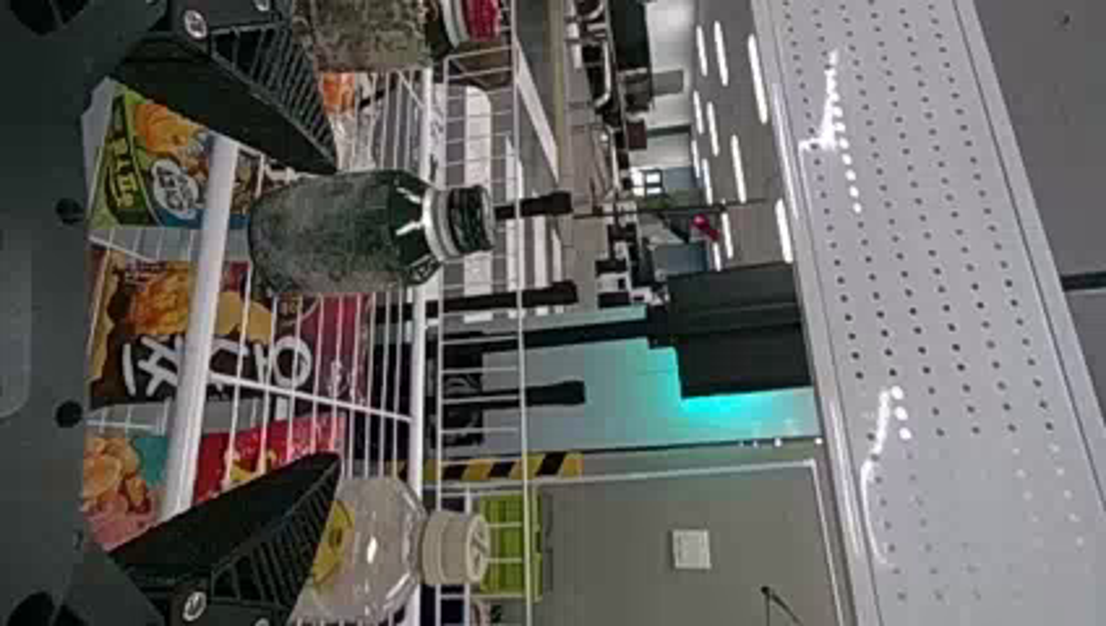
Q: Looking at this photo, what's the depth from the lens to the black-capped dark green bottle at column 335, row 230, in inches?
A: 11.7 inches.
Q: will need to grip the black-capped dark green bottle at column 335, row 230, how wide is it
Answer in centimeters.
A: 6.6 centimeters.
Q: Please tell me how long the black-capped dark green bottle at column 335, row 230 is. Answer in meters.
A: 0.135 meters.
